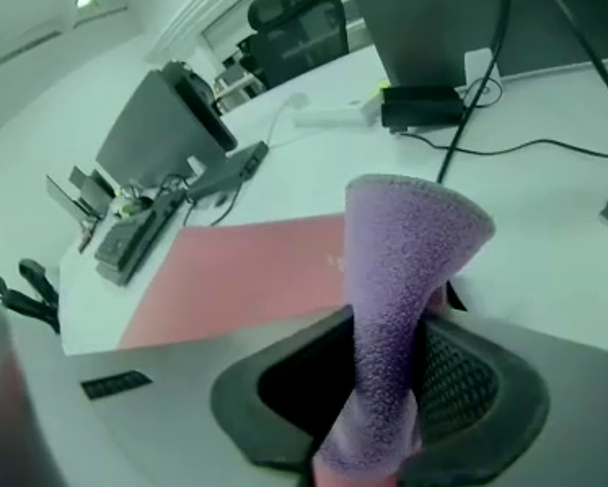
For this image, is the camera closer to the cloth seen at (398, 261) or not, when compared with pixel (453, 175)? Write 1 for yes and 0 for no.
1
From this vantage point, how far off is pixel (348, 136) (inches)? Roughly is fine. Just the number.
13
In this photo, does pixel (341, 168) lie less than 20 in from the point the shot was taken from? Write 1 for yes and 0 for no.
1
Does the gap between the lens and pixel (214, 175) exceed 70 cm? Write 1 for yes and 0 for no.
0
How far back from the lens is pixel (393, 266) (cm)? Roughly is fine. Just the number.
8
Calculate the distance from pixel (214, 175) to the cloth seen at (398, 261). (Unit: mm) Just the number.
483
